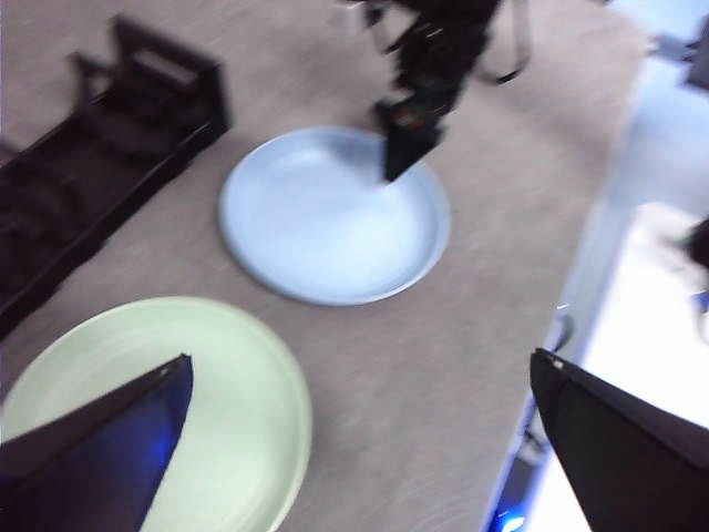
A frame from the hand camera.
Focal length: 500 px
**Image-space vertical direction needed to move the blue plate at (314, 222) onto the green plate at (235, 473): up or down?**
down

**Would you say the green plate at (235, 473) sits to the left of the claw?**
yes

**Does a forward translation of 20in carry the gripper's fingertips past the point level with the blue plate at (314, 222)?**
yes

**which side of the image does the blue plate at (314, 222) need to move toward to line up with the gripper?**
right

